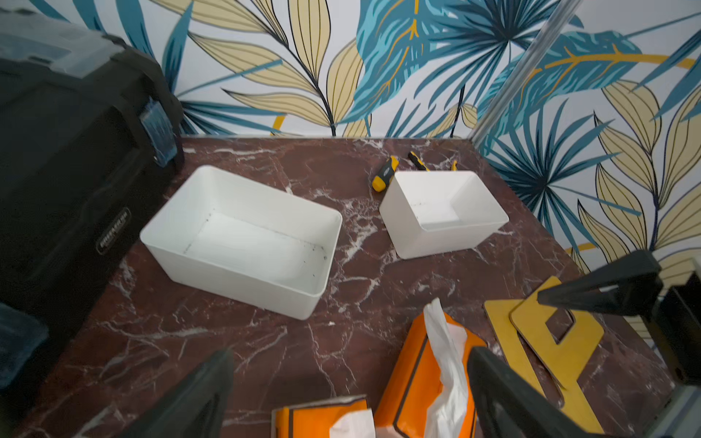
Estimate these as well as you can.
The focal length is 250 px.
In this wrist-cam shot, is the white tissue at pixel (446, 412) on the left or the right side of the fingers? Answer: right
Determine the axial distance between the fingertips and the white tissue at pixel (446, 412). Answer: It's 2.6 in.
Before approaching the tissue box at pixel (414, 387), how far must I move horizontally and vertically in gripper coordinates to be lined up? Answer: To line the gripper up with the tissue box at pixel (414, 387) in its own frame, it should move 2.8 in to the right and 7.6 in down.
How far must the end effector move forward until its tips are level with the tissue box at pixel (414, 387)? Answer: Roughly 4.0 in.
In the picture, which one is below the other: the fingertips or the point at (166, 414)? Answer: The point at (166, 414) appears below the fingertips in the picture.
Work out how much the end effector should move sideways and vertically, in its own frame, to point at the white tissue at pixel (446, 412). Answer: To line the gripper up with the white tissue at pixel (446, 412) in its own frame, it should move 3.6 in to the right and 6.7 in down.
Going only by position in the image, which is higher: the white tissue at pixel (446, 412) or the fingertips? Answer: In the image, the fingertips appear higher than the white tissue at pixel (446, 412).
